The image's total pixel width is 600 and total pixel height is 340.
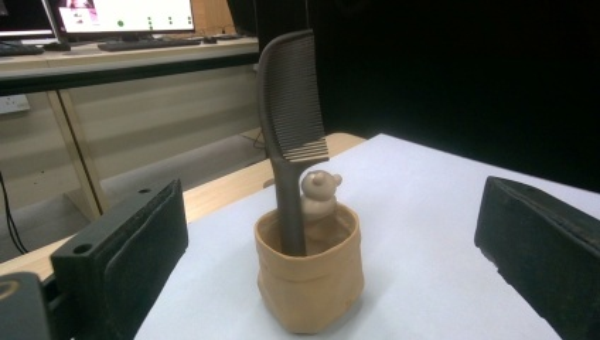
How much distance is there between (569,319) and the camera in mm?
65

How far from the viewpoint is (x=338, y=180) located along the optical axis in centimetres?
24.4

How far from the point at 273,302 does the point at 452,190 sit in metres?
0.297

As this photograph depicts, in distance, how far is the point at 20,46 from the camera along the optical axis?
1.159 meters

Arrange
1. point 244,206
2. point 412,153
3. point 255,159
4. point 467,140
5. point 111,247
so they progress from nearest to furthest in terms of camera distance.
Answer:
point 111,247 → point 244,206 → point 412,153 → point 467,140 → point 255,159

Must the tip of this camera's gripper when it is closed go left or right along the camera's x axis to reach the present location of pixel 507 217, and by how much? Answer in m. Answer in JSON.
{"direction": "right", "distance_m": 0.045}

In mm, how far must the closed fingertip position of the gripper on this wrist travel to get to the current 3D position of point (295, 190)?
114

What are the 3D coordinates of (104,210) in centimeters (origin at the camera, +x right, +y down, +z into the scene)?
(-84.3, 17.3, 131.0)

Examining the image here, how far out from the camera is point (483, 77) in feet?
1.984

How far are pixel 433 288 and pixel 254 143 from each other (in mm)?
1957

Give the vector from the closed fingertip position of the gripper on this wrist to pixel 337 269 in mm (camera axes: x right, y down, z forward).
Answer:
(15, 59, 91)

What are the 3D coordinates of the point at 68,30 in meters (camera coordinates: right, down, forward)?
(-0.954, -0.575, 1.254)

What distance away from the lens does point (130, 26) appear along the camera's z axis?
54.97 inches

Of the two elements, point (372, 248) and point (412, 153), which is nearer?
point (372, 248)

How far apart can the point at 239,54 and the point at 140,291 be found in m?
1.177

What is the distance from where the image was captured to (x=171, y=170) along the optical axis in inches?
71.03

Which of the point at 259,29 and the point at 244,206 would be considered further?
the point at 259,29

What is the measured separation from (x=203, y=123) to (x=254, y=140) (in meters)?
0.662

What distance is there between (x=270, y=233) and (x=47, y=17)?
1.530 meters

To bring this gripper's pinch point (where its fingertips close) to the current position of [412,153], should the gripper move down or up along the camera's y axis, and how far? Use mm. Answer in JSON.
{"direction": "up", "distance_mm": 35}

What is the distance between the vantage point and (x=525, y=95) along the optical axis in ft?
1.821

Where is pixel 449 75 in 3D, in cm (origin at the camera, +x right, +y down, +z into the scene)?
(32.2, -20.4, 66.1)

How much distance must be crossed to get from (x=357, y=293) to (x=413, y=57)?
0.651 meters

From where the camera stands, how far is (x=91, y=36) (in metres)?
1.313

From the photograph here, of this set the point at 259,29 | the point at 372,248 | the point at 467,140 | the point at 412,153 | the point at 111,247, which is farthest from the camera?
the point at 259,29

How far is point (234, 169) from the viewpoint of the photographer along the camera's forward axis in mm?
1849

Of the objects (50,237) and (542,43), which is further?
(50,237)
